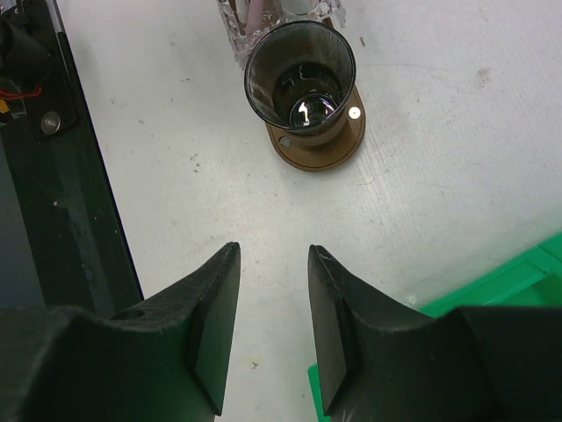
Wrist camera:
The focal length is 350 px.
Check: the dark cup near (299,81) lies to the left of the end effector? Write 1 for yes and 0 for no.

0

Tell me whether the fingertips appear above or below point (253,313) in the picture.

above

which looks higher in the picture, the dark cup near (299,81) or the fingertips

the dark cup near (299,81)

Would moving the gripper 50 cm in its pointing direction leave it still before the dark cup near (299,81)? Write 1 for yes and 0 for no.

0

